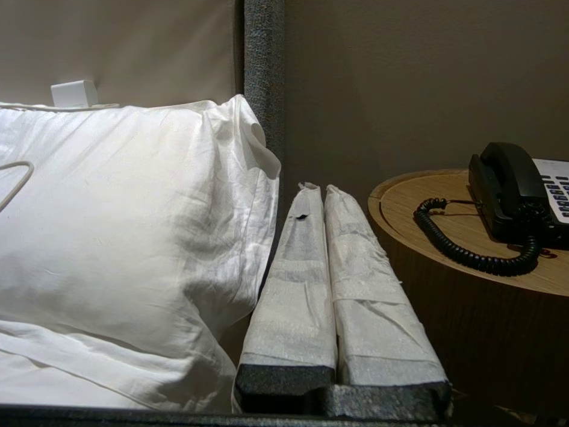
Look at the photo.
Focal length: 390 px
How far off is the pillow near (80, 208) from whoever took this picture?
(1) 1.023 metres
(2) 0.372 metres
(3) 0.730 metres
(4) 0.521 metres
2

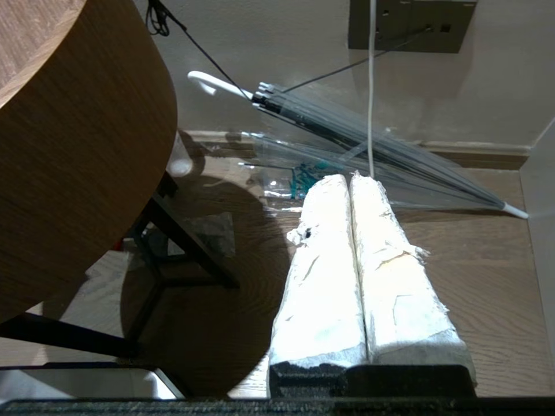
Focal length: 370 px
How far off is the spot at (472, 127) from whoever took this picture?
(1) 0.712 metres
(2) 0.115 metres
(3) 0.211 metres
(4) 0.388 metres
1

